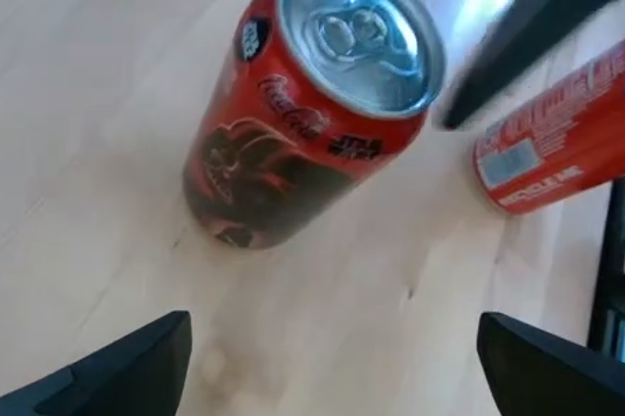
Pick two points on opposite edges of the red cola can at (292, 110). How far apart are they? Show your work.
True span ≈ 6.2 cm
Edge pixels: (219, 82), (400, 151)
Span in the image = √((400 − 219)² + (151 − 82)²) = 194 px
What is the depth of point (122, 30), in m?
0.228
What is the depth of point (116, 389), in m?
0.070
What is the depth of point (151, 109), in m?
0.223
